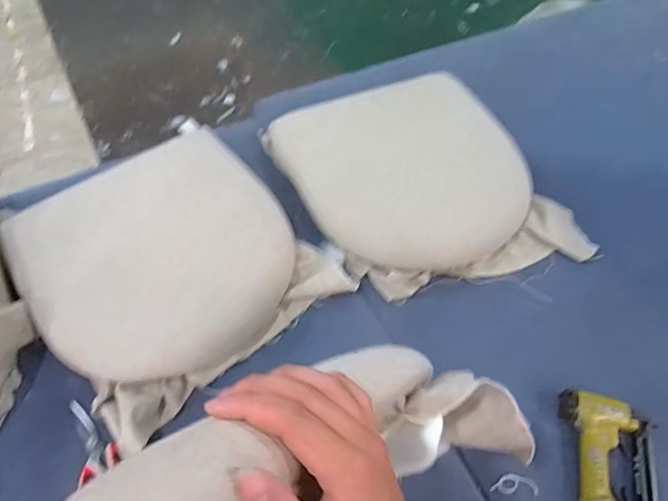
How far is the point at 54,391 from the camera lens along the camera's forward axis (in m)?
0.754

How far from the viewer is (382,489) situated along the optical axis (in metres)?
0.261

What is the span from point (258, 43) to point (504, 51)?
1598 mm

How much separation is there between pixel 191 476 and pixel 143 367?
559 millimetres

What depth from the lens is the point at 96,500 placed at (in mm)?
211

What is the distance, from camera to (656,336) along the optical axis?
87.4 cm

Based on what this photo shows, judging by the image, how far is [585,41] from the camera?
137.2 centimetres

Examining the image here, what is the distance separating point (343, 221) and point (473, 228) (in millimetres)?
244

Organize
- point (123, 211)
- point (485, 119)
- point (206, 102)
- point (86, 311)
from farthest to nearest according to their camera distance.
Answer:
point (206, 102), point (485, 119), point (123, 211), point (86, 311)

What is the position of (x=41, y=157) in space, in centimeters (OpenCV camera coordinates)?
(-122.9, -39.4, 198.6)

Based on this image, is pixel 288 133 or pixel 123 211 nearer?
pixel 123 211

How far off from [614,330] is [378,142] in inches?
22.42

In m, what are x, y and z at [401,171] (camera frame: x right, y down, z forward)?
(0.133, -0.155, 0.936)

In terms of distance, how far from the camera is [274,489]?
232 millimetres

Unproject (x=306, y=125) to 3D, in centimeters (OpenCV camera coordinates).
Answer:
(-5.8, -26.2, 99.6)

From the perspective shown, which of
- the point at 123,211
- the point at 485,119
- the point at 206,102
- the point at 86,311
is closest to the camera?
the point at 86,311

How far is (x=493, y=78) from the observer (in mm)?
1285

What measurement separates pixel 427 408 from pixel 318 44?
2.484m

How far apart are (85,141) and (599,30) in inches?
77.68

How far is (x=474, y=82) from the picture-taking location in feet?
4.236

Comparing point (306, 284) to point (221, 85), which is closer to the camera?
point (306, 284)

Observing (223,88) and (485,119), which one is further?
(223,88)

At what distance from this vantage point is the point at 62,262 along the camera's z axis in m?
0.802
